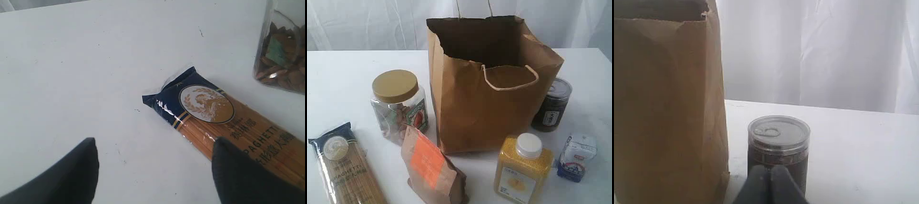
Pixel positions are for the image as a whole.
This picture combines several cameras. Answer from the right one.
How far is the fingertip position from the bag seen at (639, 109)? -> The fingertips are 18.3 cm from the bag seen at (639, 109).
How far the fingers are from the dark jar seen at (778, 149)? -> 22.3 cm, roughly.
